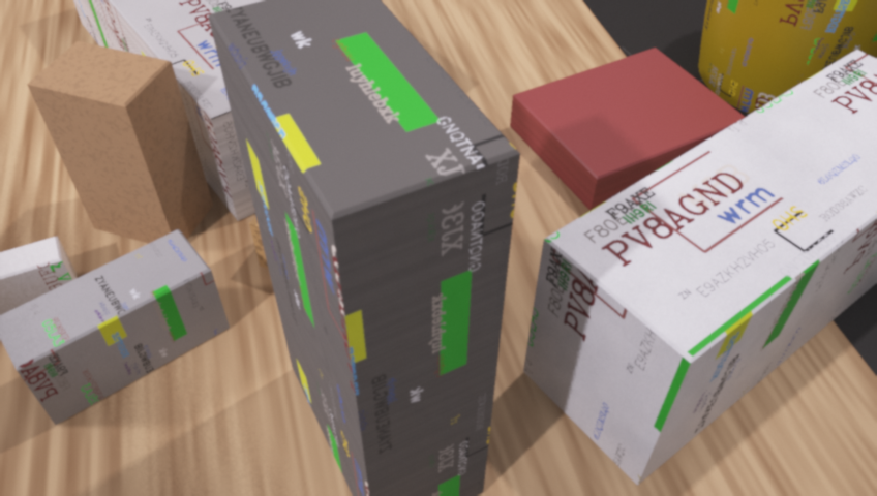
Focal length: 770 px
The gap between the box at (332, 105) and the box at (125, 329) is 1.2 inches.
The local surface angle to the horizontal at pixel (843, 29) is 87 degrees.
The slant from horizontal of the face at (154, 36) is 0 degrees.
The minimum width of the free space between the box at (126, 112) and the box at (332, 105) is 3.1 inches.
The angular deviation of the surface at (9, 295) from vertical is 0 degrees.
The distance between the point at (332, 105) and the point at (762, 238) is 5.6 inches.
